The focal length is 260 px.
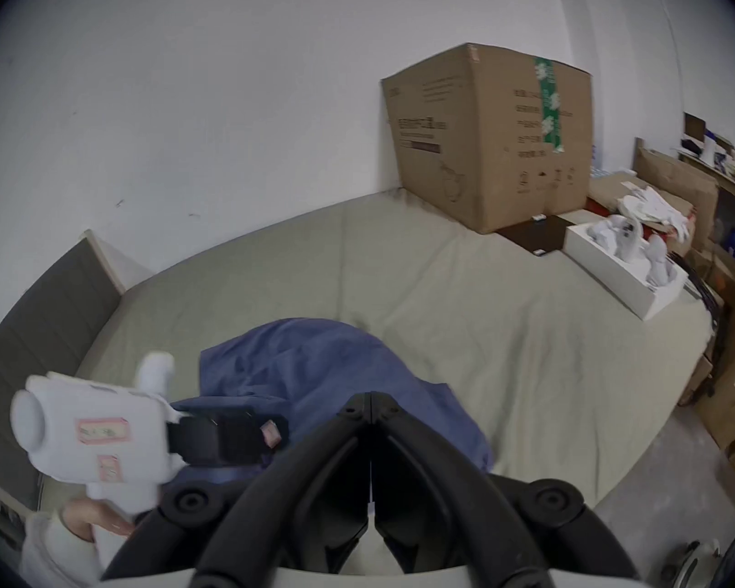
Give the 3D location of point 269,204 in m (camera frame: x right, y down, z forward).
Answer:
(-0.417, -0.376, 1.007)

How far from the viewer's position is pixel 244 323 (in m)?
0.533

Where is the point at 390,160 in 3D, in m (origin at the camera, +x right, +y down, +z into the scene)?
(0.101, -0.587, 1.042)

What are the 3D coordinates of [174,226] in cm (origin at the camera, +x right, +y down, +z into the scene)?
(-85.4, -29.6, 91.8)

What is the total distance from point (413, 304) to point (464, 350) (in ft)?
0.456

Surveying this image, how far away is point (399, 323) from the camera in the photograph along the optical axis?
1.483 feet

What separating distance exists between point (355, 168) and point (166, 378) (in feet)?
3.467

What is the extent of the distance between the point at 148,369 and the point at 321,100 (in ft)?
3.475

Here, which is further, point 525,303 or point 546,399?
point 525,303

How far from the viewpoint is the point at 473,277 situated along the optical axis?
51.4 cm

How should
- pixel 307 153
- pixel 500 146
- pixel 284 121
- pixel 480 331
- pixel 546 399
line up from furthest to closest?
pixel 307 153, pixel 284 121, pixel 500 146, pixel 480 331, pixel 546 399

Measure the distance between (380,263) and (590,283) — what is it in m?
0.490

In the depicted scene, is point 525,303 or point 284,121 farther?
point 284,121

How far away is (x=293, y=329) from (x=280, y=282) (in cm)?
24.2

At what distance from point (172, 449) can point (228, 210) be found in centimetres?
105.5

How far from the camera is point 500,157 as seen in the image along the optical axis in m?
0.535

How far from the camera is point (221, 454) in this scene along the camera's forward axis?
5.53 inches

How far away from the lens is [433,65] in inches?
19.97

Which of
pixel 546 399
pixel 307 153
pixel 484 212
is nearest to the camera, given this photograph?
pixel 546 399

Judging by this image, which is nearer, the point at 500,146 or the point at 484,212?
the point at 500,146

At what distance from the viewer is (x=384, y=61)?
776 mm

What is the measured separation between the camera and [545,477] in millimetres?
204

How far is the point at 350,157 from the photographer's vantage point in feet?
3.251
